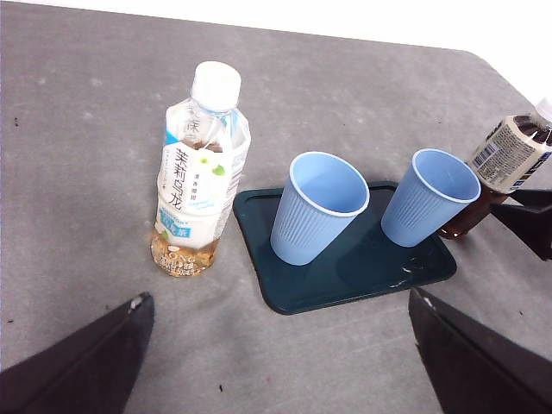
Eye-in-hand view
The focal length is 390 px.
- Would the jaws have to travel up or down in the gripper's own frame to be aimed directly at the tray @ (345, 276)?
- Down.
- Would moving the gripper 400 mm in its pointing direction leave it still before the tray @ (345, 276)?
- No.
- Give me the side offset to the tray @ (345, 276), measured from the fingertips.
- 7.0 cm right.
